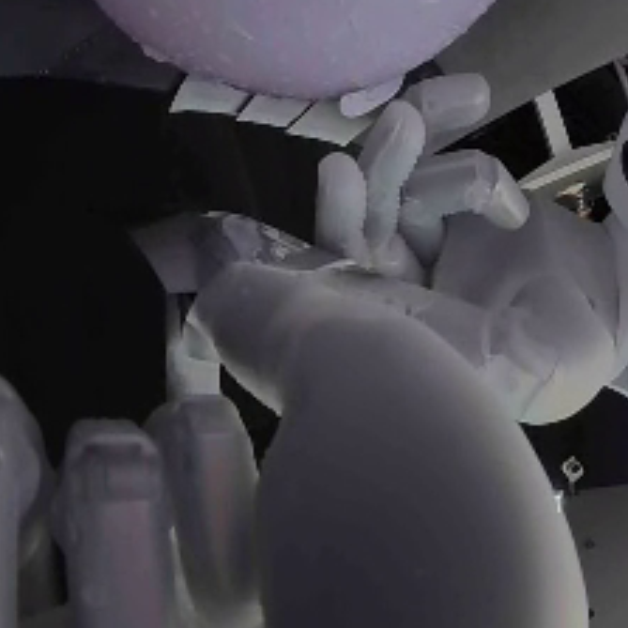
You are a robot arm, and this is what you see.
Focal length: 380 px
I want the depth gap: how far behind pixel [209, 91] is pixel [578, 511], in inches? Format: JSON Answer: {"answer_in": 74.1}
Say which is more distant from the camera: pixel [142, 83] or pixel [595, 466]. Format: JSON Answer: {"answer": "pixel [595, 466]"}
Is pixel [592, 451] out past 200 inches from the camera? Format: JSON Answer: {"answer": false}
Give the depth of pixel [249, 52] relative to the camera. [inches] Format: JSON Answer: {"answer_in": 3.9}
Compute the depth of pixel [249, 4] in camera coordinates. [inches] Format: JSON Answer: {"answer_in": 3.3}
